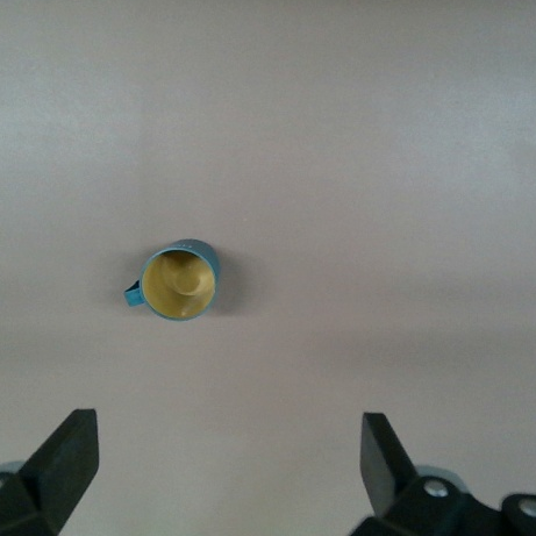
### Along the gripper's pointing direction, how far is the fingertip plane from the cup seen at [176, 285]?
41.4 cm.

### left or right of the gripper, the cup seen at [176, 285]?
Left.

